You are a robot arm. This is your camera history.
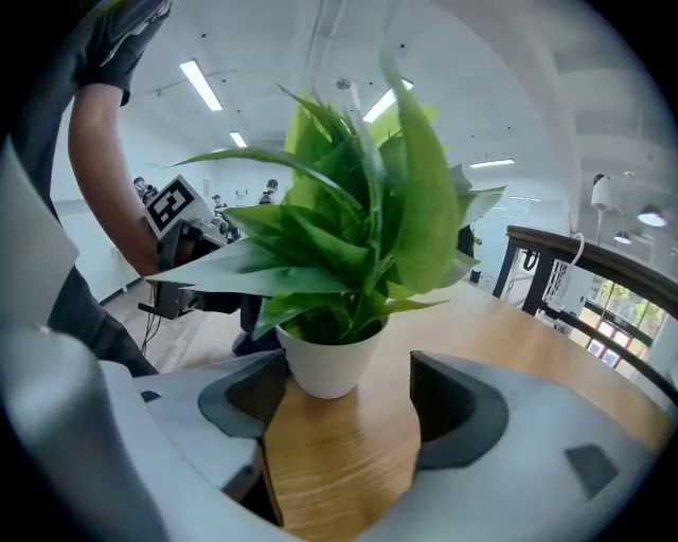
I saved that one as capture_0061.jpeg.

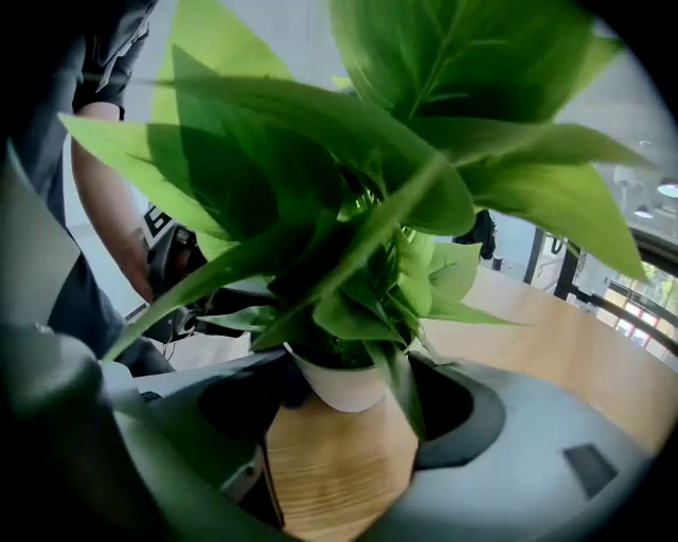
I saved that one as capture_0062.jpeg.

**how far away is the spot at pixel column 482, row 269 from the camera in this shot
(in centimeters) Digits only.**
54.1

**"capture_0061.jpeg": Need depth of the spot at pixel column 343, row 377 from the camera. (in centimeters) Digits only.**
14.2

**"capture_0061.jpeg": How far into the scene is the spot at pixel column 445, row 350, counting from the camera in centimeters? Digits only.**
23.2

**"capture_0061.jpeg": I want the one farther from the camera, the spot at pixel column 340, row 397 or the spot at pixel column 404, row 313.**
spot at pixel column 404, row 313

